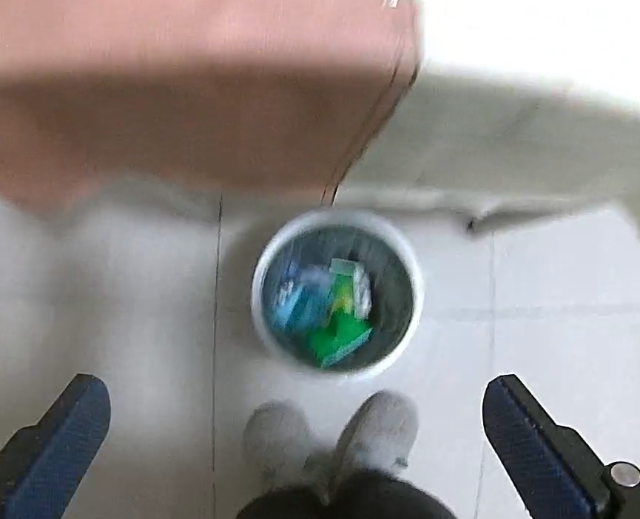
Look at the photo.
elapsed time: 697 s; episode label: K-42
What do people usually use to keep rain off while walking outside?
An umbrella
what is distance of point (x=258, y=404) to the camera
Report lengths in m. Digits only.
0.911
Work out how far the round bin located at (x=268, y=328) is from point (x=355, y=345). Report lengths in m. Digits only.
0.146
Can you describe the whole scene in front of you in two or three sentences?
I'm looking down at a pale tiled floor, where a round bin with a white rim holds some crumpled green and blue wrappers. Someone's feet in light grey footwear are just below the bin, and pinkish-brown and white cloths hang above it. My two dark gripper fingers show at the lower left and right.
For point (x=126, y=7) and the round bin located at (x=268, y=328), which is farther from the camera?
round bin located at (x=268, y=328)
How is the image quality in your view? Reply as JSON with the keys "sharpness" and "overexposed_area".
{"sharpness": "blurry", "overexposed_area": "top right"}
depth check: point (x=176, y=512) beyond point (x=355, y=345)? Yes or no?
yes
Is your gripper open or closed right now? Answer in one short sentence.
My gripper is open.
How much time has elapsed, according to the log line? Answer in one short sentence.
The elapsed time is 697 seconds.
